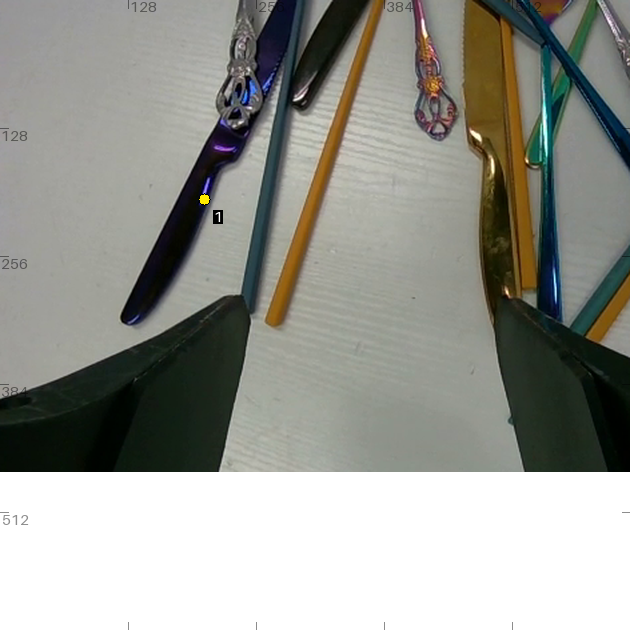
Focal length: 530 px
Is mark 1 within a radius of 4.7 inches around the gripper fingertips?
no
